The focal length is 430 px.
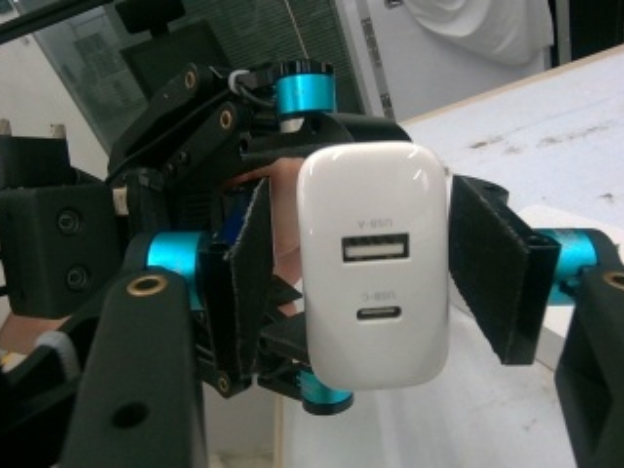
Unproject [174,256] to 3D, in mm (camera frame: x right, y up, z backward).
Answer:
(-26, -4, -82)

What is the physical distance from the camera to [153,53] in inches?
75.46

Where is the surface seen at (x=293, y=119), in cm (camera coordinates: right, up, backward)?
(-0.5, 2.8, -10.6)

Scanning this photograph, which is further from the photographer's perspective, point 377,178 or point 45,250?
point 45,250

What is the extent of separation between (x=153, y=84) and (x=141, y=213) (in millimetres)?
2046

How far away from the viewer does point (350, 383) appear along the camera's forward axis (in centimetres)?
9.7

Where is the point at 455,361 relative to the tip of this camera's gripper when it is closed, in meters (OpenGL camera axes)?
(0.067, -0.065, -0.122)

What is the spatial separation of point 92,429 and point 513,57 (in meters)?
1.94

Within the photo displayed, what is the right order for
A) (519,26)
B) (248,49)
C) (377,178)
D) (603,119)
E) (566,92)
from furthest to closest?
(248,49)
(519,26)
(566,92)
(603,119)
(377,178)

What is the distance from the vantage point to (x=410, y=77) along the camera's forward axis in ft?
5.82

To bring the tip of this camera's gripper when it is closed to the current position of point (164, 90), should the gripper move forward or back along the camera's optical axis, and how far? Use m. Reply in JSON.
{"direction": "forward", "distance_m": 0.025}

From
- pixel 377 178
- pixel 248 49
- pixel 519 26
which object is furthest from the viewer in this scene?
pixel 248 49

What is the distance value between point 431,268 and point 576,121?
428mm

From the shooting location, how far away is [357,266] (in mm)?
95

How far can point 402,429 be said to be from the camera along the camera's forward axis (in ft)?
0.69

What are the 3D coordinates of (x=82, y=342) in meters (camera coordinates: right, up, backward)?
(-0.040, -0.019, -0.075)

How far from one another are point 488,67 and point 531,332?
76.19 inches

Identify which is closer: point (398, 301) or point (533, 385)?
point (398, 301)

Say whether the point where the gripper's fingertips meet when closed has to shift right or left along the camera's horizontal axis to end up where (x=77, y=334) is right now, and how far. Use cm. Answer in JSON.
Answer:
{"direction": "left", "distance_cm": 5.3}

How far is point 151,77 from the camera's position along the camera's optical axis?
76.60 inches

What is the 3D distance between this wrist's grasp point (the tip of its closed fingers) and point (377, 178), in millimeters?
27

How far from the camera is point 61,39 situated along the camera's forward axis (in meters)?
2.12

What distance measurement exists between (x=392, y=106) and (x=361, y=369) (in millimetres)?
1875

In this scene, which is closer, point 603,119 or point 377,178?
point 377,178

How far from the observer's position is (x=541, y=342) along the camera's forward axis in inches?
8.07

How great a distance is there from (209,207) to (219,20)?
2.16 m

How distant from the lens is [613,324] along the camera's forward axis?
0.06m
